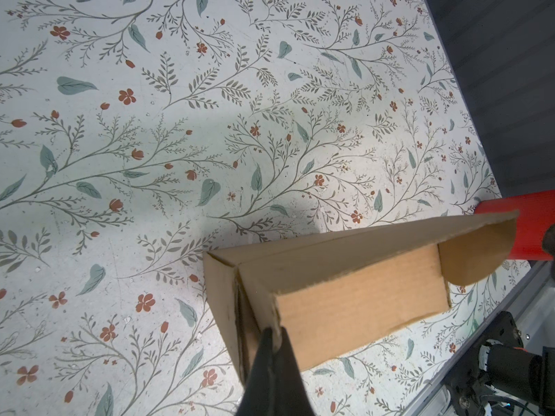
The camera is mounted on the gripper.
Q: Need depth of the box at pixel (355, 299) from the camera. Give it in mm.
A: Looks like 132 millimetres.
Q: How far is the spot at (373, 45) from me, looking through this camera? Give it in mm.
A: I'd estimate 412 millimetres.
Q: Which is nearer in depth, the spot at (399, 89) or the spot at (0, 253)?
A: The spot at (0, 253) is the nearer one.
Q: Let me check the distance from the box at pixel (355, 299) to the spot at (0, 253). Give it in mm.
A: About 281 millimetres.
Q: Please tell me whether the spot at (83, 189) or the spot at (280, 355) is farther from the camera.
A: The spot at (83, 189) sits farther back.
